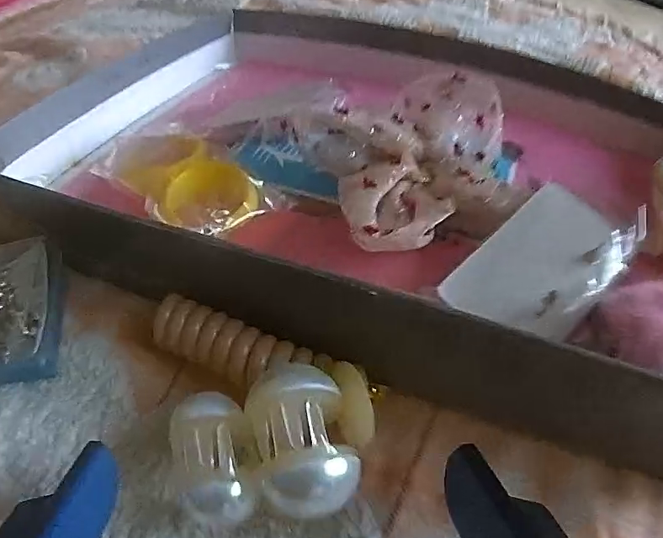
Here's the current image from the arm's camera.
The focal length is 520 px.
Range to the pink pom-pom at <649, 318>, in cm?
12.2

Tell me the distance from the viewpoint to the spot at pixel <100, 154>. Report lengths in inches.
9.4

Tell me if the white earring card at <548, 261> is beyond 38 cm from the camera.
nope

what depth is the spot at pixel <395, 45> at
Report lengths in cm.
29.9

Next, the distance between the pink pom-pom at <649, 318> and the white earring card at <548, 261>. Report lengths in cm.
3.9

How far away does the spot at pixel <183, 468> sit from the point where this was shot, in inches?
4.3

